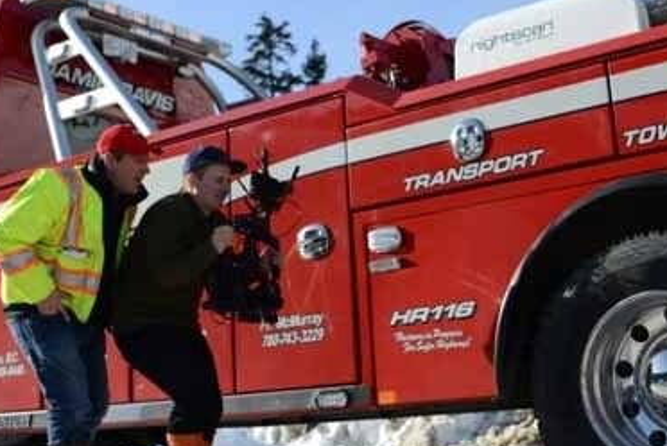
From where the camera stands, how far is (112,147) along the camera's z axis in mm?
4977

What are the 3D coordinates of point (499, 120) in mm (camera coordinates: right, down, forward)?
(662, -408, 4309)

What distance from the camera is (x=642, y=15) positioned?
4.24 metres

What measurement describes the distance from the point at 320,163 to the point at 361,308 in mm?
686

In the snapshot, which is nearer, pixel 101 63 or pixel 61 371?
pixel 61 371

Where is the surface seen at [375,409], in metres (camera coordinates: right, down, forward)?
(0.18, 0.77, 4.62)

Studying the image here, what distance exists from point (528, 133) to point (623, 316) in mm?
803

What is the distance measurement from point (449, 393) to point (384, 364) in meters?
0.33

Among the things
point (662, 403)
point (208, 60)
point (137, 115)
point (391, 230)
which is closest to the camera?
point (662, 403)

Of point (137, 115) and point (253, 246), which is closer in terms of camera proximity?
point (253, 246)

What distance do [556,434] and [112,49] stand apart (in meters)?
4.63

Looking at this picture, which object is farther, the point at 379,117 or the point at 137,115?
the point at 137,115

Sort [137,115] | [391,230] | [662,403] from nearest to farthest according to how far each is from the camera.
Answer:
1. [662,403]
2. [391,230]
3. [137,115]

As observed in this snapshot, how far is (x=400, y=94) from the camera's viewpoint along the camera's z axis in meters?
4.78

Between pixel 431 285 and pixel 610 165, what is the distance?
0.90 meters

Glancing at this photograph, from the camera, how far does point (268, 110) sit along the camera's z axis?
202 inches

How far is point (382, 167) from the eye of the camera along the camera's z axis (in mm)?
4662

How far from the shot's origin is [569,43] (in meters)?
4.33

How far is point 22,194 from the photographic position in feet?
15.7

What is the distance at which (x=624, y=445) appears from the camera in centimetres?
393

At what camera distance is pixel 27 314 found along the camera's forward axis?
4.80 m

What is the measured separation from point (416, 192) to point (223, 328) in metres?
1.28

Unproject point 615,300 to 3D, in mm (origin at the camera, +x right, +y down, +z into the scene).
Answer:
(1016, 275, 3906)
